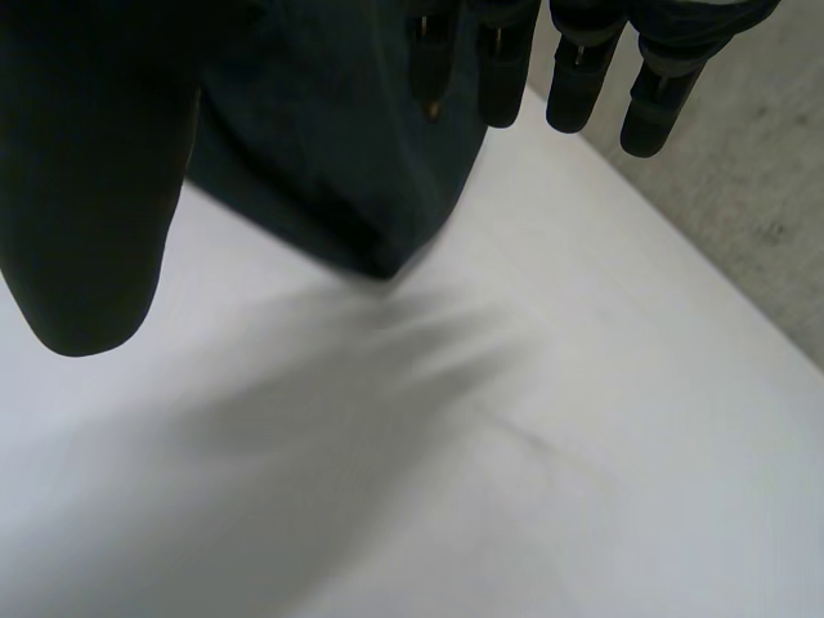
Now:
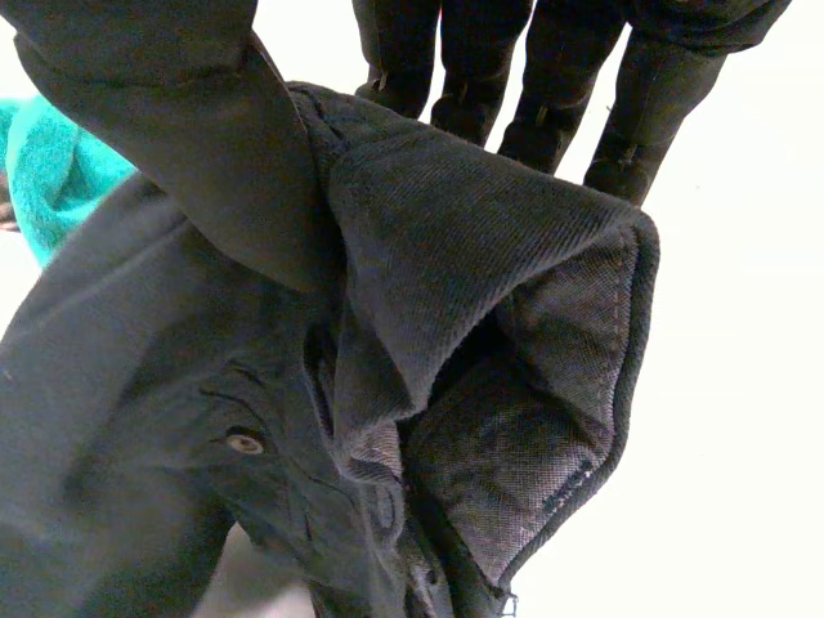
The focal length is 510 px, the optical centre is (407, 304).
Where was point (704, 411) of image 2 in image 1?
out of view
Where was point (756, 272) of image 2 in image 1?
out of view
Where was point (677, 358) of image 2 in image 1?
out of view
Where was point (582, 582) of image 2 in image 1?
[787, 434]
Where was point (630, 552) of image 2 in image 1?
out of view
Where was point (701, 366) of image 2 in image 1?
out of view
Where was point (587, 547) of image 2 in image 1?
[792, 407]
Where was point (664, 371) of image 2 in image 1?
out of view
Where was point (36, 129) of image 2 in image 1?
out of view
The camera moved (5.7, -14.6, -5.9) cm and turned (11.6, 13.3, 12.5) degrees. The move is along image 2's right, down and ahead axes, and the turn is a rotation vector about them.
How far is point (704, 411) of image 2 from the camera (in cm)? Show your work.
In image 1: out of view, so can't triangulate
Depth by eye ≈ 64.7 cm
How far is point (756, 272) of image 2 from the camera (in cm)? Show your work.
In image 1: out of view, so can't triangulate
Depth by eye ≈ 59.6 cm
